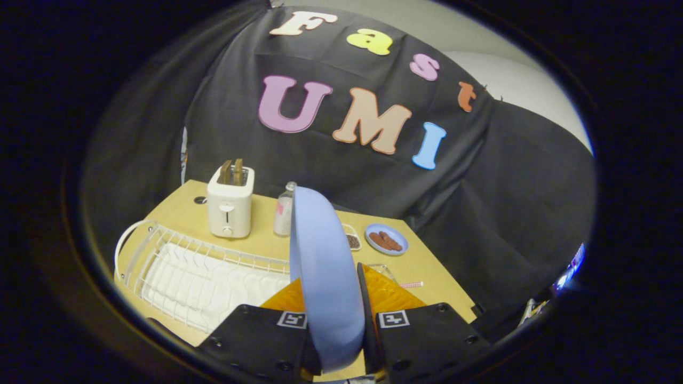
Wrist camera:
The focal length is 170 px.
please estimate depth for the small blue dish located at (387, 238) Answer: 28.0 inches.
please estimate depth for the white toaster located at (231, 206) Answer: 14.7 inches.
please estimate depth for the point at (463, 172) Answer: 39.2 inches.
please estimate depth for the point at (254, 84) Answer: 20.8 inches.
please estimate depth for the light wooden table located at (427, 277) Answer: 21.1 inches.
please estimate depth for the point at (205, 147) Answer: 25.0 inches.
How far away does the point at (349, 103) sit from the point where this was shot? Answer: 27.3 inches.
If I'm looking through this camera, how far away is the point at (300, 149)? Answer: 30.7 inches.
